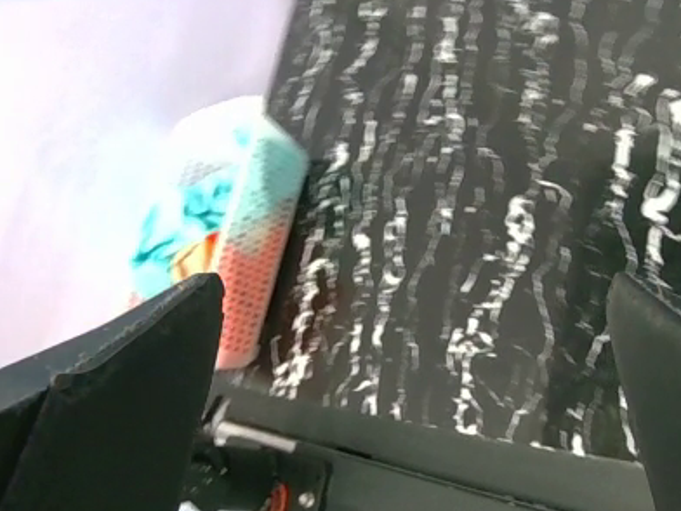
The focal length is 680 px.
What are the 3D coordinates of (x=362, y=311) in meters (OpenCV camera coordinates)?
(0.024, 0.057, 0.710)

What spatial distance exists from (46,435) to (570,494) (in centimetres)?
45.1

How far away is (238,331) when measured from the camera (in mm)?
823

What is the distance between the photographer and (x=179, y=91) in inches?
40.45

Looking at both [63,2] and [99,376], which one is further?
[63,2]

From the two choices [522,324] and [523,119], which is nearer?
[522,324]

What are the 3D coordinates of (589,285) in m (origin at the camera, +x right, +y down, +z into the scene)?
(0.188, 0.023, 0.498)

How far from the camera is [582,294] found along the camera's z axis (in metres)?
0.502

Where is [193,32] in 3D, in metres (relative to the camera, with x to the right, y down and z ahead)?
(-0.221, -0.339, 1.039)

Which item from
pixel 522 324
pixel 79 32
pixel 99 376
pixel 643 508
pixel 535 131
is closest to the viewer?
pixel 99 376

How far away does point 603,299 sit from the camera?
1.590 ft

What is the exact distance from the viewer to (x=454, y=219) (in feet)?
2.096

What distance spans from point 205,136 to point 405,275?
1.459ft

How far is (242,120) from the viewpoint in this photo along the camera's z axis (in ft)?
2.918

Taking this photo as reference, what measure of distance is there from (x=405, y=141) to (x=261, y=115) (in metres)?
0.184

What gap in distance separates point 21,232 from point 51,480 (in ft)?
2.935

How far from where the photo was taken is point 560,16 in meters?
0.602

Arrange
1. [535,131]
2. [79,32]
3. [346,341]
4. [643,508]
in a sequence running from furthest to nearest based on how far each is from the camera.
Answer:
[79,32] > [346,341] > [535,131] > [643,508]

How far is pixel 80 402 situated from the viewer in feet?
0.311

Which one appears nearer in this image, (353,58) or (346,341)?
(346,341)

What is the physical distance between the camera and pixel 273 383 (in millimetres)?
802

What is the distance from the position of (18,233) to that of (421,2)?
1.899 feet

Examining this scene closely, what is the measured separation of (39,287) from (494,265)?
61.2cm
